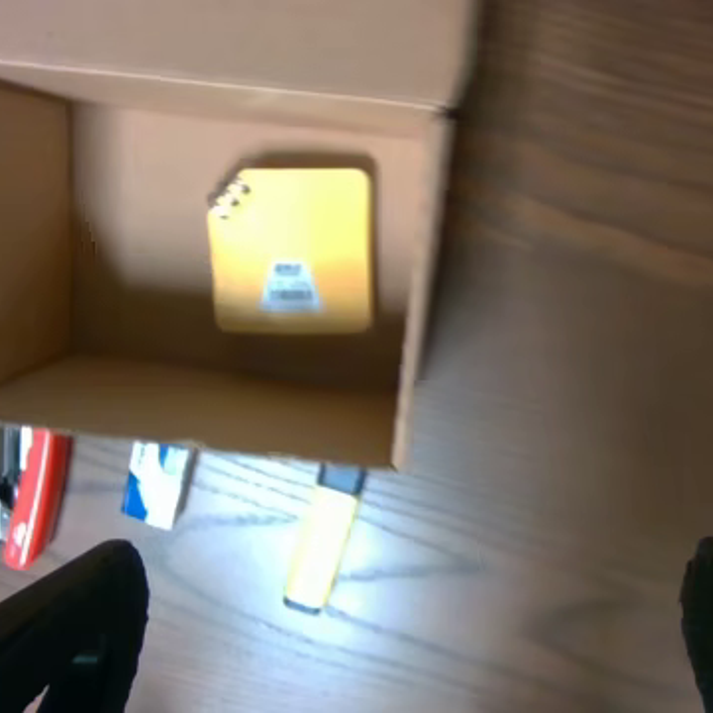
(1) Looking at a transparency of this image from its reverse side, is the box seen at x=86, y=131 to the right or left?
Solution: right
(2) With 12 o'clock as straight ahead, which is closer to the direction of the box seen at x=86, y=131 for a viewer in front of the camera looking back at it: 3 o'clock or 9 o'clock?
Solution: 3 o'clock
